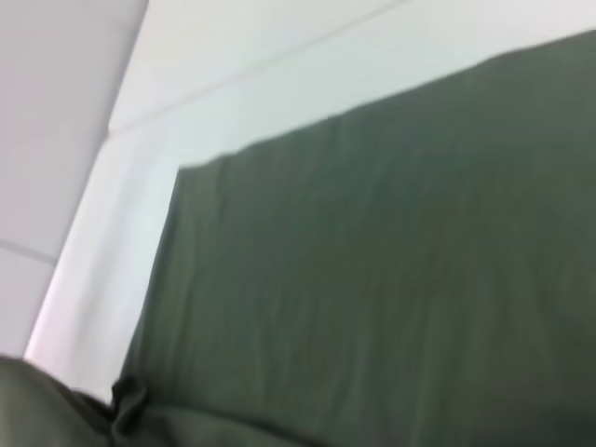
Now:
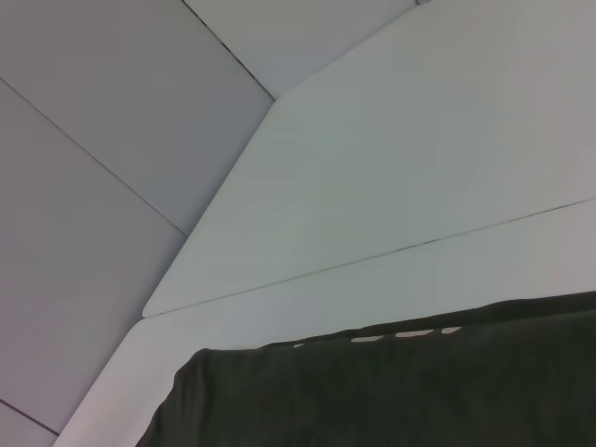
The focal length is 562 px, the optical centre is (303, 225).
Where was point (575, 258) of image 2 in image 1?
[563, 0]
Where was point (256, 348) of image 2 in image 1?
[233, 152]
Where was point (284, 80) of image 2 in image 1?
out of view
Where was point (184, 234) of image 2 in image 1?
[131, 41]
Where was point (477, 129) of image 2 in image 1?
out of view
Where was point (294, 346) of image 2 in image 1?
[272, 144]
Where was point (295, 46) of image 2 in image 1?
out of view
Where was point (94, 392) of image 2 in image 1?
[81, 217]
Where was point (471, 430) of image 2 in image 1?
[459, 197]
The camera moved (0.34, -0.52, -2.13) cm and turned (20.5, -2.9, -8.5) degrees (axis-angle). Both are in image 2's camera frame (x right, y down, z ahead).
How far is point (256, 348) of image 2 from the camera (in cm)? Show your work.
Match in image 1: (233, 152)
Lens distortion: small
With the camera's turn undone = (233, 152) rotated by (-20.5, 2.9, 8.5) degrees = (258, 347)
Shift in x = 258 - 256 = 2 px, too small to triangulate
Depth by eye ~ 59.5 cm
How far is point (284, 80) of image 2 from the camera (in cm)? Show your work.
Match in image 1: out of view, so can't triangulate
Depth by eye ~ 125.0 cm
